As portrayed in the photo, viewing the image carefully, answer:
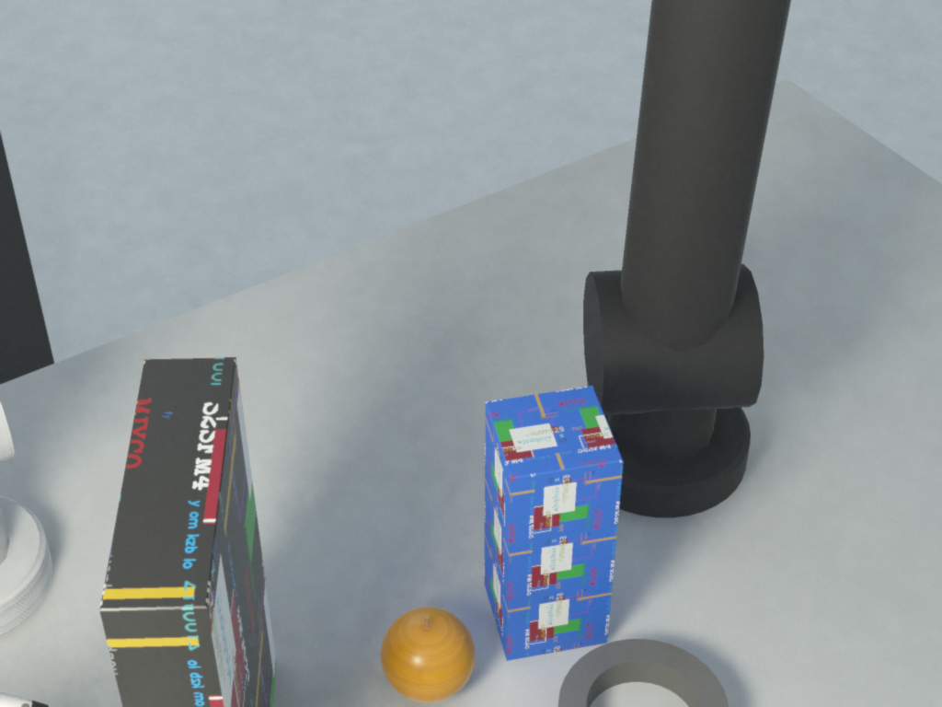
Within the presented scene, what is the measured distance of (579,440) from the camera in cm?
103.1

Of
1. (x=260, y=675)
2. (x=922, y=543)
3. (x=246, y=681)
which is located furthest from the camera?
(x=922, y=543)

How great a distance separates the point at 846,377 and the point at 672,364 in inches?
10.32

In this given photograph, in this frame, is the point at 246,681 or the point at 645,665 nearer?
the point at 246,681

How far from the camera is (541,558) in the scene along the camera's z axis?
106.4 centimetres

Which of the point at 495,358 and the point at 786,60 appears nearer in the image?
the point at 495,358

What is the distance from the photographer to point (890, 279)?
56.81 inches

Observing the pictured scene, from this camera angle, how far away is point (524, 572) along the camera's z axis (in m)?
1.069

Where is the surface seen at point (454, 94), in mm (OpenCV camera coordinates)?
(-33, -532, 3321)

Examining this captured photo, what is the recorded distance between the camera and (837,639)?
114.4 cm

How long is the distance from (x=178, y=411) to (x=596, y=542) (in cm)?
30.9

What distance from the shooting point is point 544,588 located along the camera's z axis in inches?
42.73

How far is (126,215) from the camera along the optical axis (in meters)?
3.014

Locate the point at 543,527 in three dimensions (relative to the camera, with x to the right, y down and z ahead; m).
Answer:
(0.047, 0.113, 1.044)

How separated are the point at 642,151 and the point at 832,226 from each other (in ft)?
1.678

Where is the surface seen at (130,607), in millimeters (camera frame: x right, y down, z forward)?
(-169, 125, 800)

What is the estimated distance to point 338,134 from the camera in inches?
126.45

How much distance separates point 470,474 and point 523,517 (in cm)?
23.3

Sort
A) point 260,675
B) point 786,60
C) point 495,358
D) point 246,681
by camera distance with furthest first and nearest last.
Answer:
point 786,60
point 495,358
point 260,675
point 246,681

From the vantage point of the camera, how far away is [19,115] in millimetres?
3265

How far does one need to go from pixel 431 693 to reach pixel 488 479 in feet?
0.483

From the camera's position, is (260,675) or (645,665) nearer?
(260,675)

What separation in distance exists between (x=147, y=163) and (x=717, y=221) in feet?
7.375
